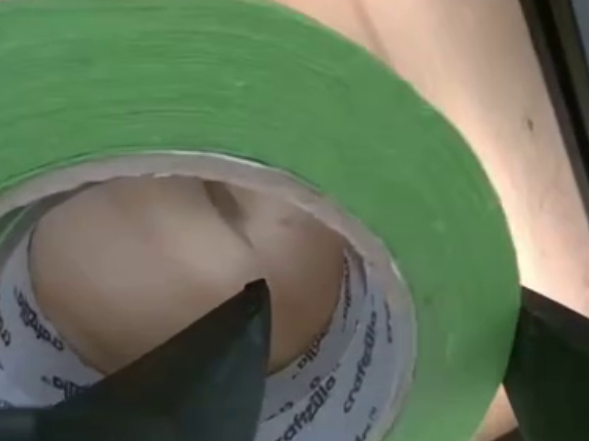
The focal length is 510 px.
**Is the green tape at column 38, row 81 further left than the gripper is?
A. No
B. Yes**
B

